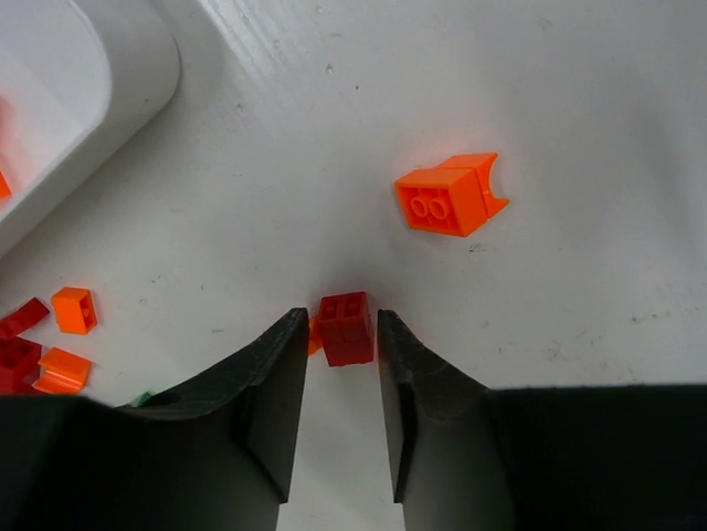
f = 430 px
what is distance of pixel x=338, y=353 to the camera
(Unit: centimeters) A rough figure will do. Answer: That's 15cm.
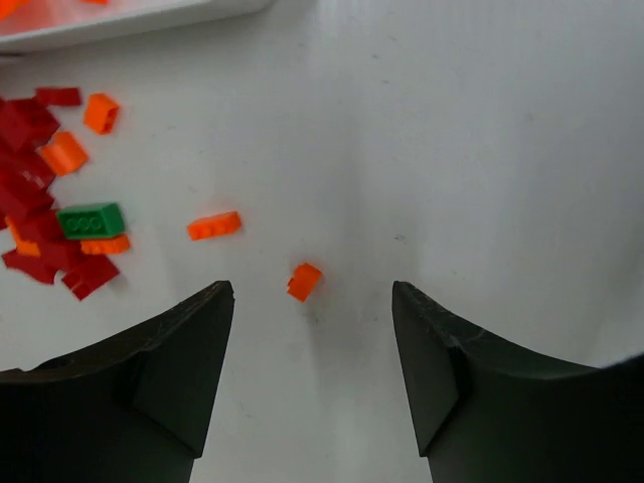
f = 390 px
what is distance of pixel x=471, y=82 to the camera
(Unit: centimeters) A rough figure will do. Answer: That's 14cm.
